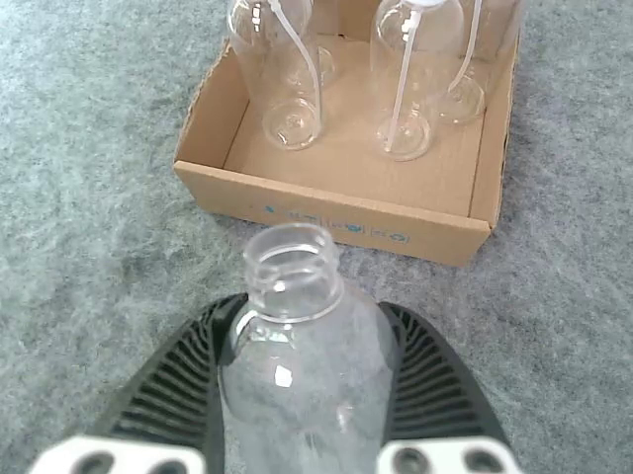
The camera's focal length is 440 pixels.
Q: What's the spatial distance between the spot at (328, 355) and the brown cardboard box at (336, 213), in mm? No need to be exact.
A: 125 millimetres
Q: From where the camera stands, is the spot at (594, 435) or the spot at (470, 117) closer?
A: the spot at (594, 435)
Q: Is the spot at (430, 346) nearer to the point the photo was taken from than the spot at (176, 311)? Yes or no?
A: yes
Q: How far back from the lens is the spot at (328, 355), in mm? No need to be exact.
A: 106 millimetres
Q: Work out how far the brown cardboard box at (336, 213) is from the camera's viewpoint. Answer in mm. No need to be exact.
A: 224 millimetres
